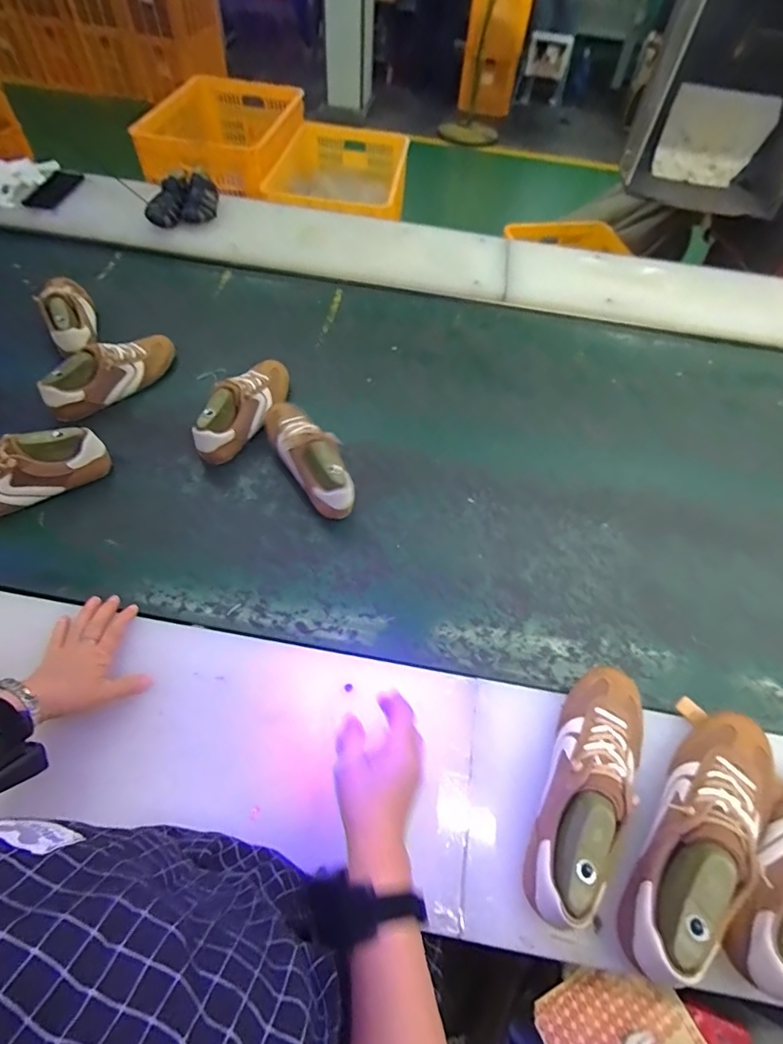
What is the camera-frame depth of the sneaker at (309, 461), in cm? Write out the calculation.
Edge pixels: (274, 404), (350, 514)
Physical span parallel to the image plane: about 21.4 cm
Span in the image = sqrt((350 - 274)^2 + (514 - 404)^2) = 134 px
Focal length: about 480 px
Depth = focal length * physical span / span in the image = 480 * 21.4 / 134 = 76.7 cm
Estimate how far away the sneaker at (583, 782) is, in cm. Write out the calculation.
Edge pixels: (618, 670), (556, 928)
Physical span parallel to the image plane: about 26.5 cm
Span in the image = sqrt((618 - 556)^2 + (928 - 670)^2) = 265 px
Depth = focal length * physical span / span in the image = 480 * 26.5 / 265 = 48.0 cm
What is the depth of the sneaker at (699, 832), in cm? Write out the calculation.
Edge pixels: (750, 718), (654, 983)
Physical span parallel to the image plane: about 26.9 cm
Span in the image = sqrt((750 - 654)^2 + (983 - 718)^2) = 282 px
Depth = focal length * physical span / span in the image = 480 * 26.9 / 282 = 45.8 cm
